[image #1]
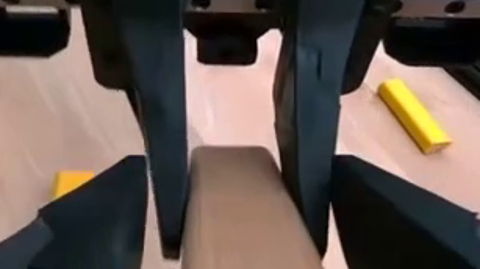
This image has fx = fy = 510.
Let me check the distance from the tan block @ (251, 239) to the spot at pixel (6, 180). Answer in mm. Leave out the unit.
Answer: 259
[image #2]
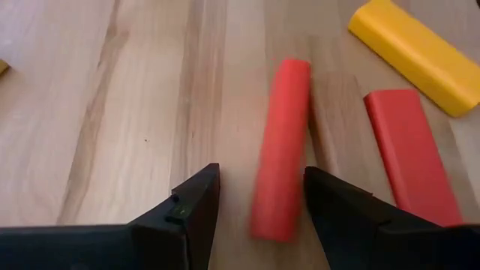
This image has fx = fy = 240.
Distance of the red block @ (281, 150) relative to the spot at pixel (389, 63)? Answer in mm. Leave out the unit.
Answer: 90
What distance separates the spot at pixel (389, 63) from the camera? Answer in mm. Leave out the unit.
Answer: 138
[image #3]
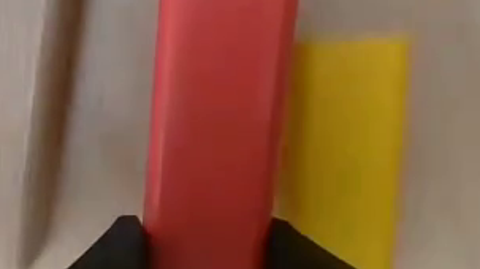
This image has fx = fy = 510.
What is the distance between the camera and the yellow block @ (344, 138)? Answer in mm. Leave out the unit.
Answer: 112
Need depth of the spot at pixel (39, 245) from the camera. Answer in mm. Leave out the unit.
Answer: 132
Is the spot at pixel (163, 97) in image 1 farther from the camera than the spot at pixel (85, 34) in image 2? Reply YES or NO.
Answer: NO
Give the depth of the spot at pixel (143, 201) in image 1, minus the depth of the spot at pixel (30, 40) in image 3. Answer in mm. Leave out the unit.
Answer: -29
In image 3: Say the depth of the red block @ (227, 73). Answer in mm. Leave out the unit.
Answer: 90
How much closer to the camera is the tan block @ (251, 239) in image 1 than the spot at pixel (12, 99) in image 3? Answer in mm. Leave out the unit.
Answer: 39
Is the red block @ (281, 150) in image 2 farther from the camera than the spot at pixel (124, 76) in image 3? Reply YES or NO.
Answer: NO
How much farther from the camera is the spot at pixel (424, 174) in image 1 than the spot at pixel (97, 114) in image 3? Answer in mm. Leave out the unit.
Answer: 293
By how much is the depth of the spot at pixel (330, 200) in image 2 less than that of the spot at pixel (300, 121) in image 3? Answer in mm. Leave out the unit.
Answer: 32
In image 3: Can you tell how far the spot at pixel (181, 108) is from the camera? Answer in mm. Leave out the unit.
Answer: 90
